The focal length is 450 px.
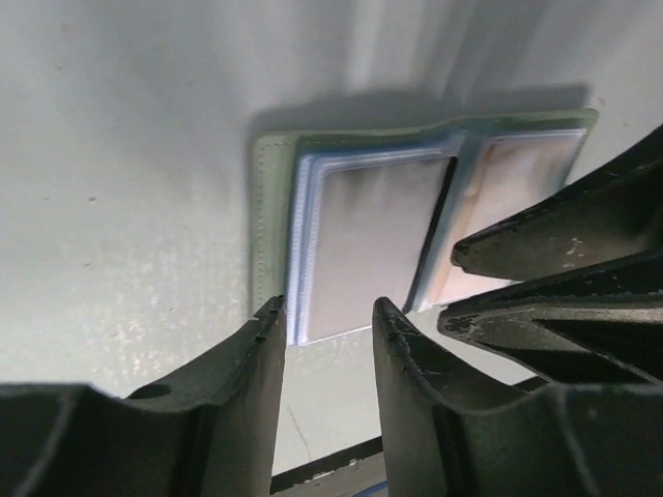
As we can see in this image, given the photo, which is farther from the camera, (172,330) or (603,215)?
(172,330)

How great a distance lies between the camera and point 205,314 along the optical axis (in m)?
0.176

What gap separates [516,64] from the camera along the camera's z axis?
0.170 meters

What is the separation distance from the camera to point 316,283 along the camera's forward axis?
0.589 ft

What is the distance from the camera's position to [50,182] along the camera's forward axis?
122 millimetres

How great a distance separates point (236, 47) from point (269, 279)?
0.089 metres

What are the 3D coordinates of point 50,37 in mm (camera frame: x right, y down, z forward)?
(-66, -49, 104)

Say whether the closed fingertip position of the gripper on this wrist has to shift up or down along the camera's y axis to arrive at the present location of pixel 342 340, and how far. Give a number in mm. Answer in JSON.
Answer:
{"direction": "down", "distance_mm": 27}

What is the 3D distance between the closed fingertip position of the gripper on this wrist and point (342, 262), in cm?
3.4

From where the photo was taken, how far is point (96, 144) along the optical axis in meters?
0.122

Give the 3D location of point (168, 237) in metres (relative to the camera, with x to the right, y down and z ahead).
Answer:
(-0.054, -0.004, 0.149)

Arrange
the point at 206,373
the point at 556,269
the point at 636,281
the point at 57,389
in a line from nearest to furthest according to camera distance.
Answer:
the point at 57,389 < the point at 206,373 < the point at 636,281 < the point at 556,269

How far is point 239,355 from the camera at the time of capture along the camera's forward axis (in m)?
0.093

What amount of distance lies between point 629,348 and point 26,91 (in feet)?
0.586

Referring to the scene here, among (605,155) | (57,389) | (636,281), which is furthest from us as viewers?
(605,155)

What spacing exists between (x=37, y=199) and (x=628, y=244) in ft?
0.609

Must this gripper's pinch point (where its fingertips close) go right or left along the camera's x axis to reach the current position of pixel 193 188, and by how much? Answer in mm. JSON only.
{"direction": "left", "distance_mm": 43}

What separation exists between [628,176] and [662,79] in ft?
0.400

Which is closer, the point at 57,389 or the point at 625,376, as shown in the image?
the point at 57,389

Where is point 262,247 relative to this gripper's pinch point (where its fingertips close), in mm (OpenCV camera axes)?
(-25, -19, 20)

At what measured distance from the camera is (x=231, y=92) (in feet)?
0.425

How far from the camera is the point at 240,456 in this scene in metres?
0.072

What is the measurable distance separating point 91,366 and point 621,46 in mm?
252

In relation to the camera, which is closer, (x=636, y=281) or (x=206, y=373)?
(x=206, y=373)

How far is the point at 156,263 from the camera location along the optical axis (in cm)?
15.3

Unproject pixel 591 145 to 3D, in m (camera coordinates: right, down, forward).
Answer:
(0.130, -0.052, 0.221)
